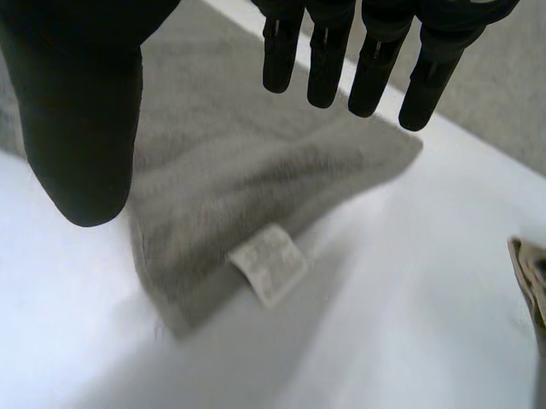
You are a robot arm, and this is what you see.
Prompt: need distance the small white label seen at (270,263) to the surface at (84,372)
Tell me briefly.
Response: About 114 mm apart.

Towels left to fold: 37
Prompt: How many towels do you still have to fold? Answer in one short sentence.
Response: I still have 37 towels to fold.

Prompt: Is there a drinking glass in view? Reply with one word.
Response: No

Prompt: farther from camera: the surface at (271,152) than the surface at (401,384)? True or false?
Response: true

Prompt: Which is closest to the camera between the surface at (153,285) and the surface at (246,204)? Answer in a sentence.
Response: That would be the surface at (153,285).

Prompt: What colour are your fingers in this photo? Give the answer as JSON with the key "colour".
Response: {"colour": "black"}

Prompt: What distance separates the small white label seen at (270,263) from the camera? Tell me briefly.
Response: 217 mm.

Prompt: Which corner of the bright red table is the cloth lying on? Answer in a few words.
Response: The table is white, not red.

